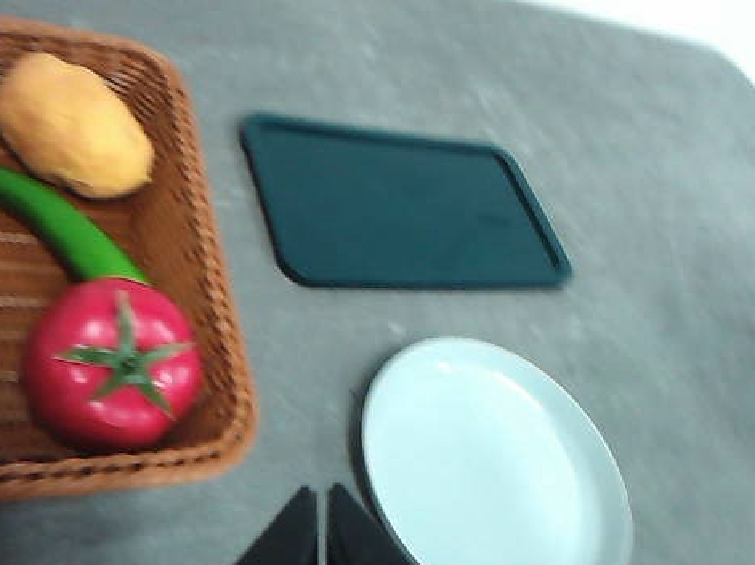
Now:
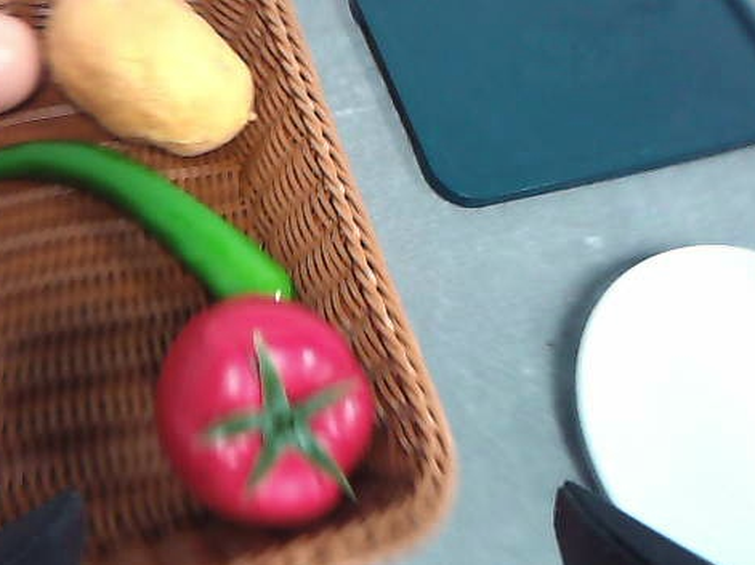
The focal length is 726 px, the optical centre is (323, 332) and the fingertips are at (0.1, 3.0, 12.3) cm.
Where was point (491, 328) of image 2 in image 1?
[307, 372]
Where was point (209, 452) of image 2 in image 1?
[65, 371]
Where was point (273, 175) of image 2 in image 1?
[156, 224]
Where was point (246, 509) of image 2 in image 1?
[86, 417]
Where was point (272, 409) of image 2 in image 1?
[121, 352]
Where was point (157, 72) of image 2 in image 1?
[81, 128]
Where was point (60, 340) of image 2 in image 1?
out of view
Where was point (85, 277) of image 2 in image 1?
out of view
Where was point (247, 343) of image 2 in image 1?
[110, 305]
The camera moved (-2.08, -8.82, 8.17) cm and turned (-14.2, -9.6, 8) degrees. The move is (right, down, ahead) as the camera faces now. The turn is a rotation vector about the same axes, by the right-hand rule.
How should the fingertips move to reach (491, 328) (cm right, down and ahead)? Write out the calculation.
Same point in image 1: (307, 372)
Lens distortion: small
Corrected for the turn = (307, 372) rotated by (14.2, 9.6, -8) degrees = (423, 183)
Parallax in y = 183 - 328 = -145 px
Pixels from centre = 183 - 332 = -149 px
Depth = (focal length * move down - pixels from centre * move ahead) / parallax = (726 * (-8.82) - (-149) * 8.17) / (-145) = (-6403.32 - (-1217.33)) / (-145) = -5185.99 / (-145) = 35.8 cm
Right of the camera = (x - centre x) * depth / focal length = (491 - 323) * 35.8 / 726 = 8.3 cm
Down from the camera = (y - centre y) * depth / focal length = (328 - 332) * 35.8 / 726 = -0.2 cm
From the fingertips = (right, down, depth) - fingertips = (8.3, -0.2, 35.8) - (0.1, 3.0, 12.3) = (8.2, -3.2, 23.5) cm
Between the fingers? no
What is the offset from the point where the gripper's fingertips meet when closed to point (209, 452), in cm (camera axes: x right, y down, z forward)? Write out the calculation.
Same point in image 1: (65, 371)
Lens distortion: small
Corrected for the turn = (65, 371) rotated by (14.2, 9.6, -8) degrees = (189, 218)
Parallax in y = 218 - 452 = -234 px
Pixels from centre = 218 - 332 = -114 px
Depth = (focal length * move down - pixels from centre * move ahead) / parallax = (726 * (-8.82) - (-114) * 8.17) / (-234) = (-6403.32 - (-931.38)) / (-234) = -5471.94 / (-234) = 23.4 cm
Right of the camera = (x - centre x) * depth / focal length = (209 - 323) * 23.4 / 726 = -3.7 cm
Down from the camera = (y - centre y) * depth / focal length = (452 - 332) * 23.4 / 726 = 3.9 cm
From the fingertips = (right, down, depth) - fingertips = (-3.7, 3.9, 23.4) - (0.1, 3.0, 12.3) = (-3.8, 0.9, 11.1) cm
Between the fingers? no
